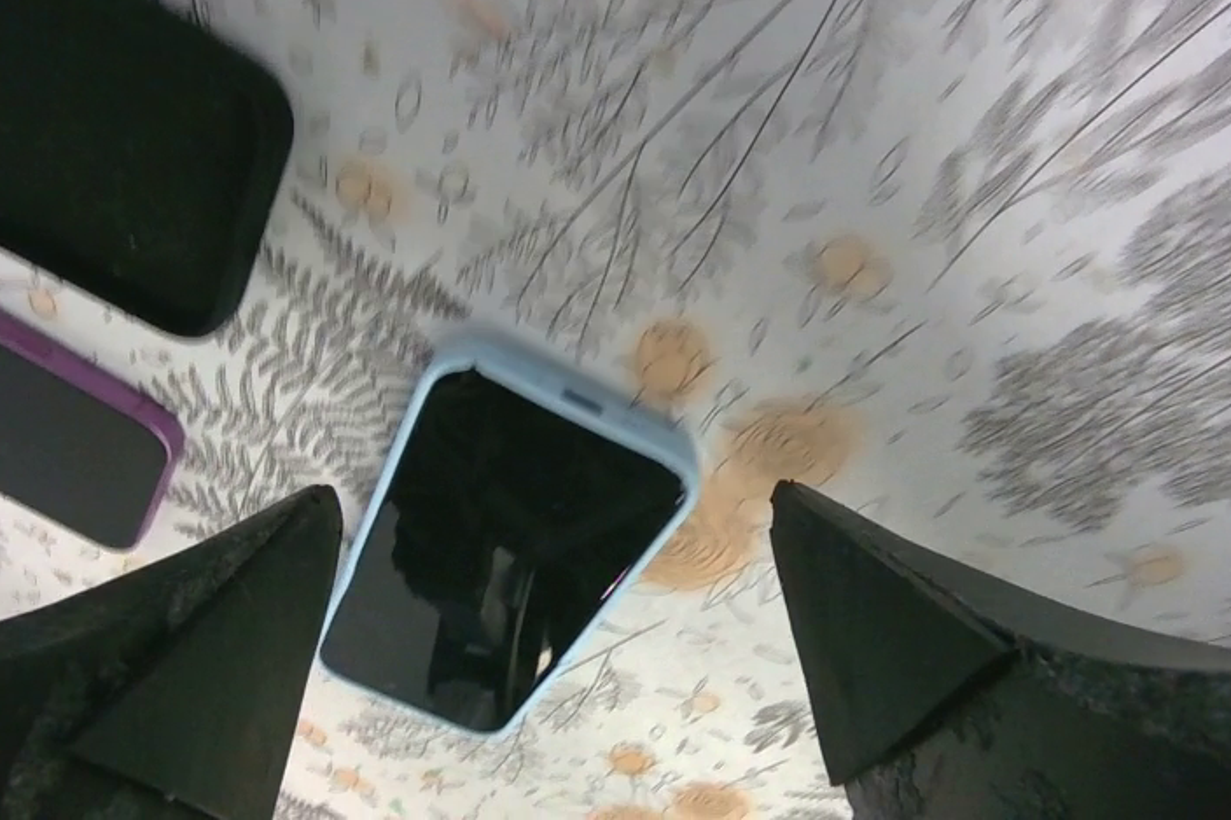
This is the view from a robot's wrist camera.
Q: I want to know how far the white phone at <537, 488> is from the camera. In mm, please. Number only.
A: 201
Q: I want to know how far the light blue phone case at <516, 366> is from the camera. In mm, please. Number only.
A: 188
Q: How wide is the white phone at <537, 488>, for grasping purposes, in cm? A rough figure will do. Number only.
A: 7
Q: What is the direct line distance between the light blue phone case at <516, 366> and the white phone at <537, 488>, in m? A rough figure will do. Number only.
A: 0.03
